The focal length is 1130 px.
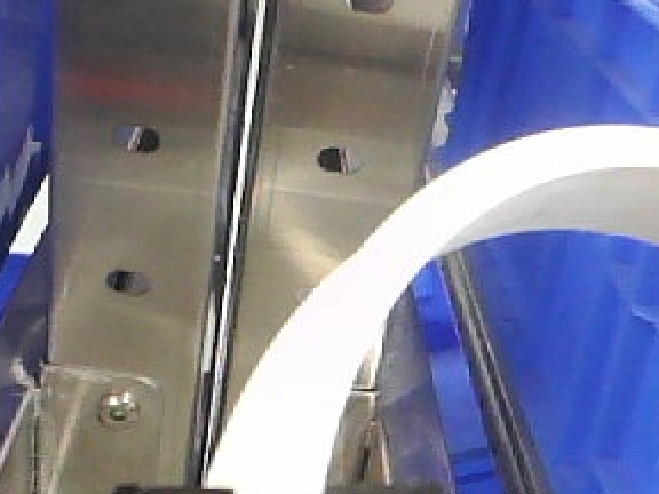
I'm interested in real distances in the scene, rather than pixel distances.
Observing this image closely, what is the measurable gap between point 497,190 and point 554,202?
0.055 feet

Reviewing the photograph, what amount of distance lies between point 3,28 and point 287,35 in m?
0.12

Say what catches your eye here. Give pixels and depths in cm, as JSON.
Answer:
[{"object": "perforated steel upright post", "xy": [227, 81], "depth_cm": 30.1}, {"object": "white curved plastic strip", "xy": [559, 186], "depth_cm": 16.4}]

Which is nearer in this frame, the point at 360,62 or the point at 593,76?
the point at 360,62

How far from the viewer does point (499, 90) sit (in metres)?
0.56

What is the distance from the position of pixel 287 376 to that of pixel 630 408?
0.25 m

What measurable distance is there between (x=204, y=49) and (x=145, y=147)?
1.40 inches

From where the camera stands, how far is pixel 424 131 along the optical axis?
318mm

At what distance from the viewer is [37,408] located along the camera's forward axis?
356 millimetres

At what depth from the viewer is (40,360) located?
1.200 ft

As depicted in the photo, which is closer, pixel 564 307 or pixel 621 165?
pixel 621 165

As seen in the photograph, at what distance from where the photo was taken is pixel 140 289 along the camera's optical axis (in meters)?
0.34

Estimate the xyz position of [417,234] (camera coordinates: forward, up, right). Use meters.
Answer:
(0.147, 0.002, 0.011)

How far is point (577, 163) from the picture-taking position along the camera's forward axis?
0.16m

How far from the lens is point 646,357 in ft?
1.12

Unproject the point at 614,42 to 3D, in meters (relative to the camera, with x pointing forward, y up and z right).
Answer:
(0.386, 0.069, 0.095)

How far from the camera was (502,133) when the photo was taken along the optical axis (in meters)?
0.55
